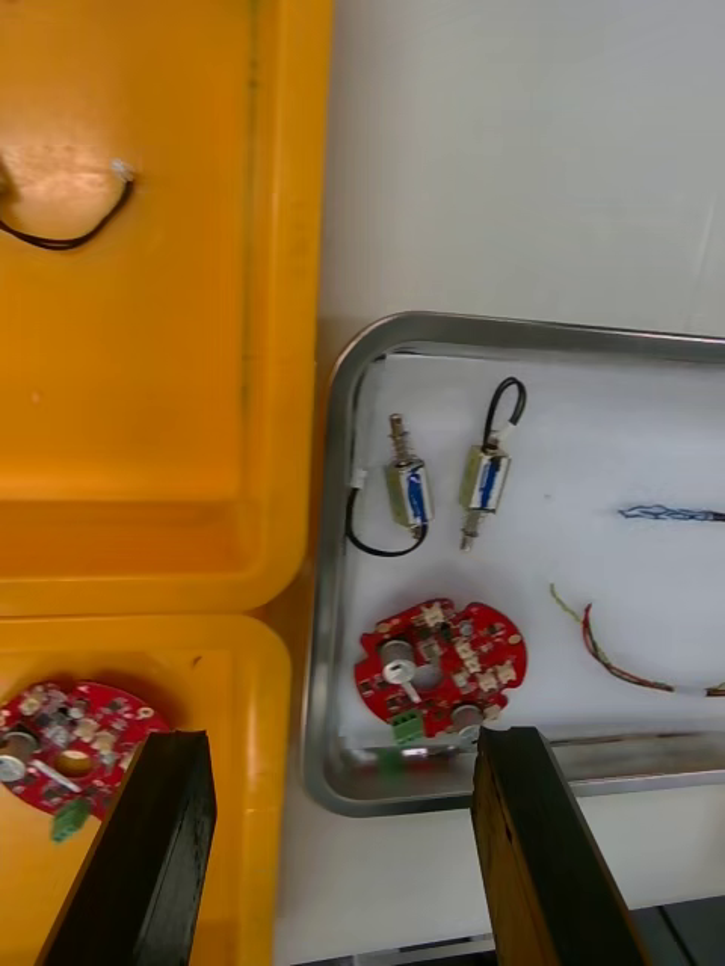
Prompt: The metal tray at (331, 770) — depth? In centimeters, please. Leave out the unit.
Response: 31

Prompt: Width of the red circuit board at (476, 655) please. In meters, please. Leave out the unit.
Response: 0.09

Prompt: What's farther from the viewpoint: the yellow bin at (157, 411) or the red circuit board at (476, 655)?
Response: red circuit board

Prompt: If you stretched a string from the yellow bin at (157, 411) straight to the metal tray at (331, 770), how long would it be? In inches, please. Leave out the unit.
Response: 8

